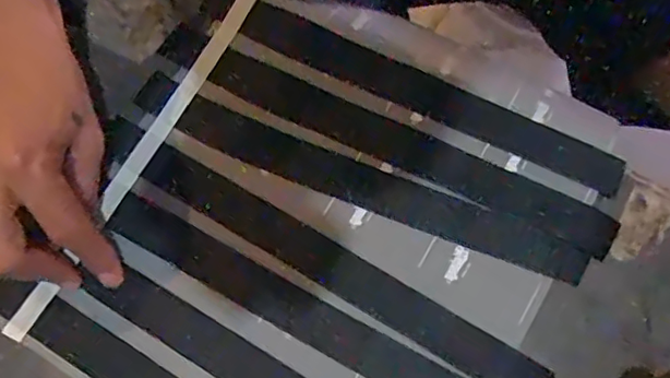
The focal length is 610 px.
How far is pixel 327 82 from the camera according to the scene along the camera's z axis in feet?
1.257

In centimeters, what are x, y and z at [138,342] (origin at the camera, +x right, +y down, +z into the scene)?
(-11.2, 8.7, 34.8)

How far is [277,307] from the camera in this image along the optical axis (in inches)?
13.73

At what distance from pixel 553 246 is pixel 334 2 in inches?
7.97

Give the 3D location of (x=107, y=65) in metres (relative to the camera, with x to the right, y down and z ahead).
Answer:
(-0.147, -0.080, 0.396)

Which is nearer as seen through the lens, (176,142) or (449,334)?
(449,334)

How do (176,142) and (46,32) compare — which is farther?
(176,142)

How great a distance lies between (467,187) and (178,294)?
0.178m

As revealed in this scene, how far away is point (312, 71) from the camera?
38.6 cm

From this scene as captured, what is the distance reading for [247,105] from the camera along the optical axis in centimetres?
38.2

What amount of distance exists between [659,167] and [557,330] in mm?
544

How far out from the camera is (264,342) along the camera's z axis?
1.135ft

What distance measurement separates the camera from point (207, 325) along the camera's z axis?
34.9 centimetres

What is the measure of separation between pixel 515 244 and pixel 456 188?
0.046 m

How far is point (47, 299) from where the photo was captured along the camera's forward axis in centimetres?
35.3

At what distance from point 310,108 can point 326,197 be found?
5.8cm

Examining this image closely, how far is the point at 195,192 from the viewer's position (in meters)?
0.370

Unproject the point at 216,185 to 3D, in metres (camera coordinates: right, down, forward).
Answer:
(-0.071, -0.002, 0.370)

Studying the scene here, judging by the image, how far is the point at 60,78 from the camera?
331 millimetres

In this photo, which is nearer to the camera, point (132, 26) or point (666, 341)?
point (666, 341)

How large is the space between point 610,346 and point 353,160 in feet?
0.580
